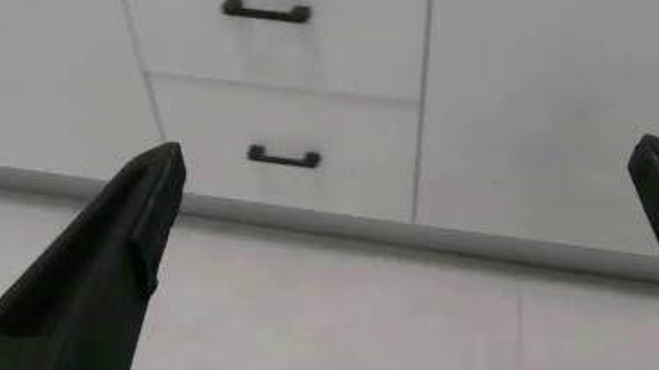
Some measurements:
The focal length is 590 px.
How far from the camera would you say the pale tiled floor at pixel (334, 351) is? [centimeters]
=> 81.6 centimeters
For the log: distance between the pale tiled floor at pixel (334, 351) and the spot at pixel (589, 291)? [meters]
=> 0.390 meters
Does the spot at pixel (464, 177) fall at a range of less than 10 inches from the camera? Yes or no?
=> no
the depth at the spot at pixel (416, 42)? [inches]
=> 26.3 inches
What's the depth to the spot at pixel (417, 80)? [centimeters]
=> 69.9 centimeters
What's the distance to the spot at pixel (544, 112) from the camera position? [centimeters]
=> 68.3 centimeters
